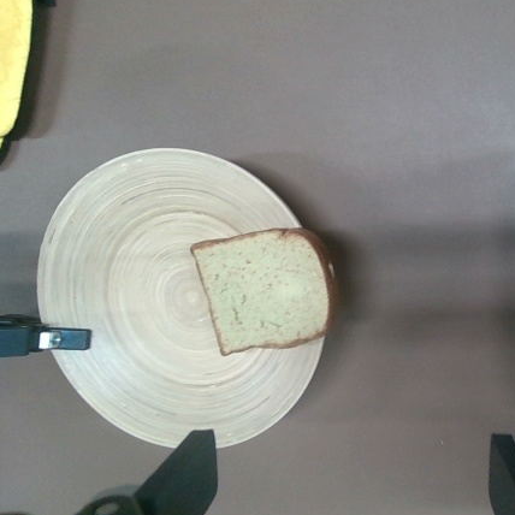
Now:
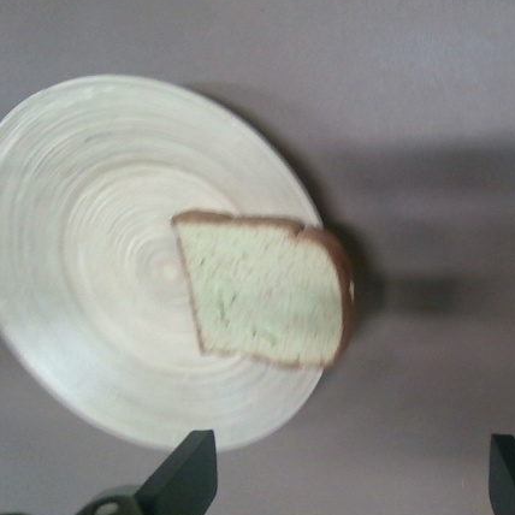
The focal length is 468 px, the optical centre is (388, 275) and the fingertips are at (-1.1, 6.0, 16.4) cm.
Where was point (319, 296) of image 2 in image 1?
[308, 277]
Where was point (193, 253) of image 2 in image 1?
[208, 271]
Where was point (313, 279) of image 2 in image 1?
[301, 265]
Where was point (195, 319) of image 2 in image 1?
[215, 327]
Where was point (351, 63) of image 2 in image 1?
[342, 123]
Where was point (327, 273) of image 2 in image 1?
[311, 256]
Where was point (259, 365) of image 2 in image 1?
[271, 355]
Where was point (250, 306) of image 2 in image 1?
[257, 302]
